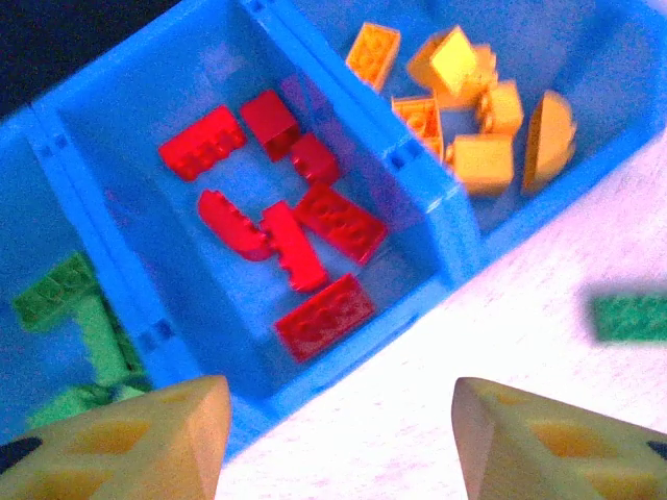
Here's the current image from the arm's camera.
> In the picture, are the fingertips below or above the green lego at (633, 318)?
below
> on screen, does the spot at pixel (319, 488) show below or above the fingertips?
below
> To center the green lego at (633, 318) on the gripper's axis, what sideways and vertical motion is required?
0.186 m to the right, then 0.082 m down
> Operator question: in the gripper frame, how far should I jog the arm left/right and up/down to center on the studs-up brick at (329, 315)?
0.007 m to the left, then 0.092 m down
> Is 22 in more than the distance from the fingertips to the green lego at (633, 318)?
yes
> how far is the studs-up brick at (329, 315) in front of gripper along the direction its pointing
around 0.158 m
